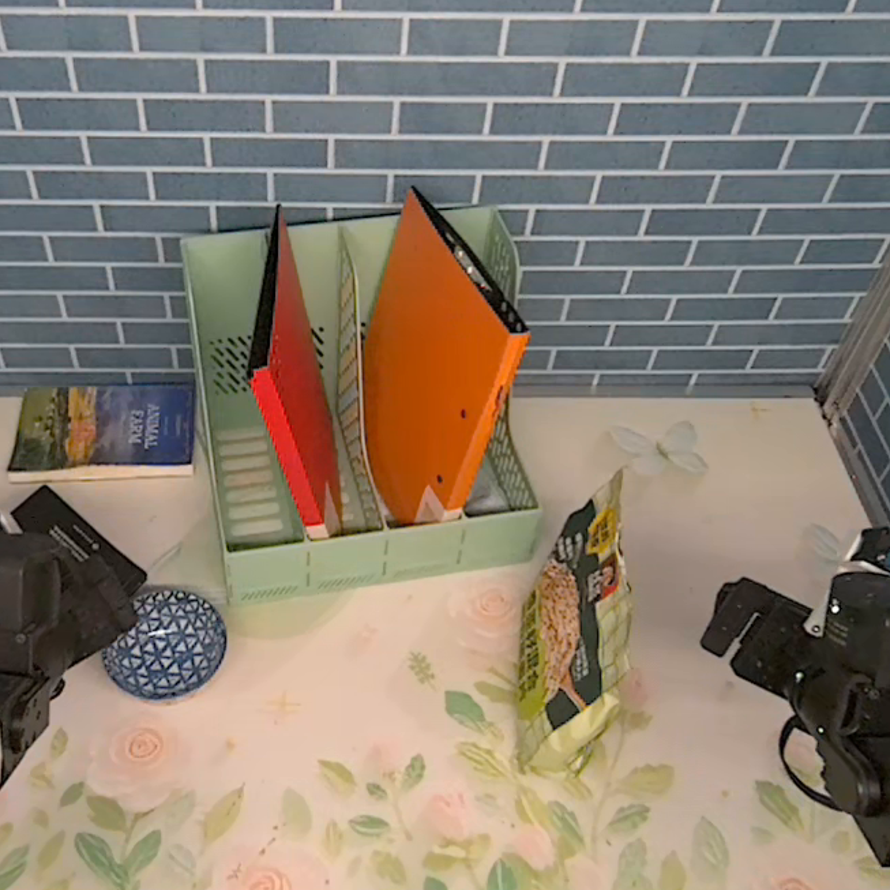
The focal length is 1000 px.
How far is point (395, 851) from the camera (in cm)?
87.9
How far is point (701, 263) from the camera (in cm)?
112.2
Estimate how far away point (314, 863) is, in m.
0.874
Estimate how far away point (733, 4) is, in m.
0.908
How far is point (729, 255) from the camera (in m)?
1.117
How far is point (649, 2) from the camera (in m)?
0.898
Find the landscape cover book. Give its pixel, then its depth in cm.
(63, 432), 118.0 cm
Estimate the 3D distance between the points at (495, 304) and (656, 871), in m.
0.511
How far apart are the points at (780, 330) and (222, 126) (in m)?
0.705
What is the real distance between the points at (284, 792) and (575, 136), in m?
0.696
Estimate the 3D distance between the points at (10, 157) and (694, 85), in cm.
67.9
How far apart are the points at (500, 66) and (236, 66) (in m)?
0.249
